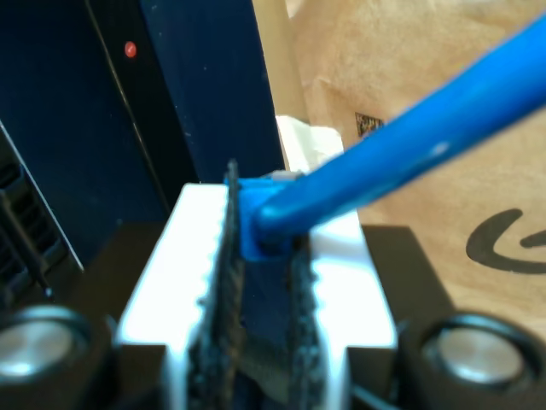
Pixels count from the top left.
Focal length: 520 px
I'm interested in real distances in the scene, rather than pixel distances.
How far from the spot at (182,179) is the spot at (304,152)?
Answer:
0.155 m
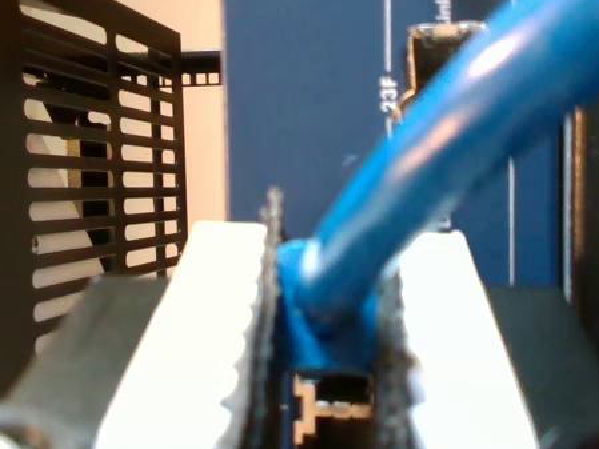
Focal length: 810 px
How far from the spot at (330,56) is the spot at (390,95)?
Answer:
0.009 m
